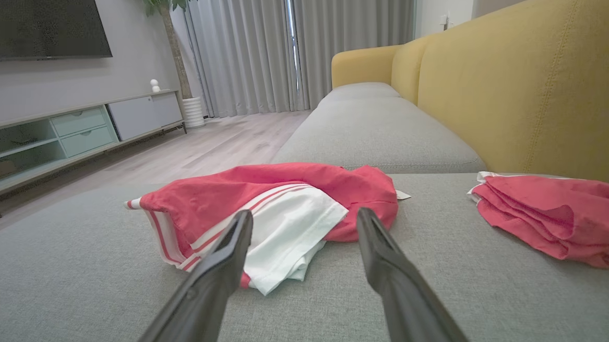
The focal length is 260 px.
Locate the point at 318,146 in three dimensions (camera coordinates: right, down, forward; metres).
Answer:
(0.037, -0.066, 0.720)

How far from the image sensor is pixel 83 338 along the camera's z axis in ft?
0.65

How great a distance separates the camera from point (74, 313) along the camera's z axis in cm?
22.3

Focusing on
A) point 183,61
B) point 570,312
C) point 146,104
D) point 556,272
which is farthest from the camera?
point 183,61

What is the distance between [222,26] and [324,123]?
3.40 metres

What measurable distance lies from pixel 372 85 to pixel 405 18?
1.49 meters

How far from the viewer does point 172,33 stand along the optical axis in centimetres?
308.8

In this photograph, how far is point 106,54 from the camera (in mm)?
2351

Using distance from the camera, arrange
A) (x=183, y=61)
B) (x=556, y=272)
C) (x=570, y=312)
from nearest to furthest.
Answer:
1. (x=570, y=312)
2. (x=556, y=272)
3. (x=183, y=61)

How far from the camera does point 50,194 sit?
63.53 inches

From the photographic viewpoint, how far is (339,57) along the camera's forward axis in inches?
107.88

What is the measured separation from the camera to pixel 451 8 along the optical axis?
1.86 m

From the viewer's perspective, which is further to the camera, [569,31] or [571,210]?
[569,31]

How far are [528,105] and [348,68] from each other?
2360 mm

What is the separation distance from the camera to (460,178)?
421 millimetres

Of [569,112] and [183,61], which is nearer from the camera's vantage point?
[569,112]

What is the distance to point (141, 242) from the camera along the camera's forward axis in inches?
12.39

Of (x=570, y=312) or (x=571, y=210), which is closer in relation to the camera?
(x=570, y=312)

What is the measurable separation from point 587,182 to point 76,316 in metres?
0.56

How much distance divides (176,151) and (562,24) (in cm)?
243.1

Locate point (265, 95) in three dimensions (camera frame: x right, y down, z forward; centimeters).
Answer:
(-56.9, -108.5, 382.7)

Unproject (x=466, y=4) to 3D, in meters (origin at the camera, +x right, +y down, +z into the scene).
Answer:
(0.961, -0.987, 1.588)

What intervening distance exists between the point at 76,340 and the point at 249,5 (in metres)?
4.01
